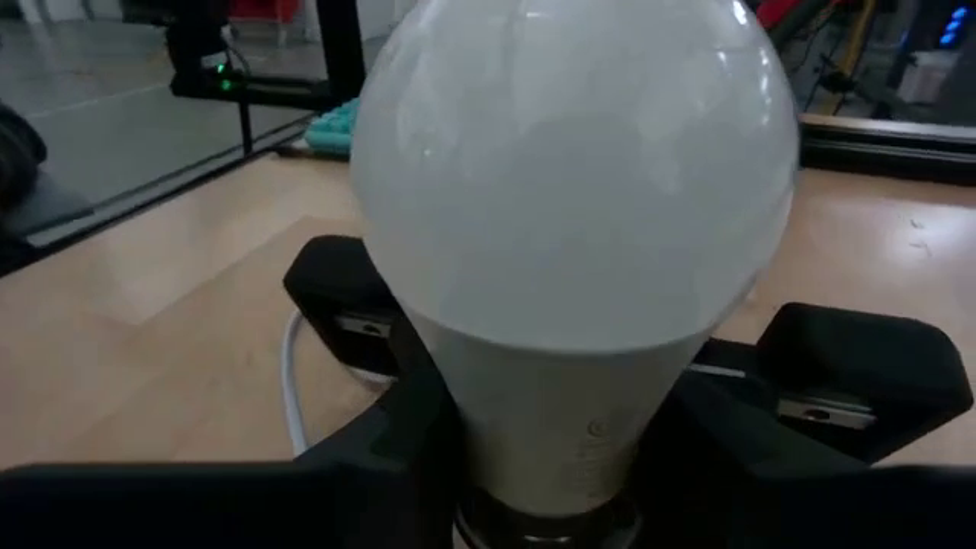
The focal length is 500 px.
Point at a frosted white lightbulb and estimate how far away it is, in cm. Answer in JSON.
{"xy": [574, 147], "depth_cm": 5.1}
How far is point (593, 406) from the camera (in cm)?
6.2
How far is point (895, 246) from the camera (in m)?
0.322
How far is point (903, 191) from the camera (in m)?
0.390
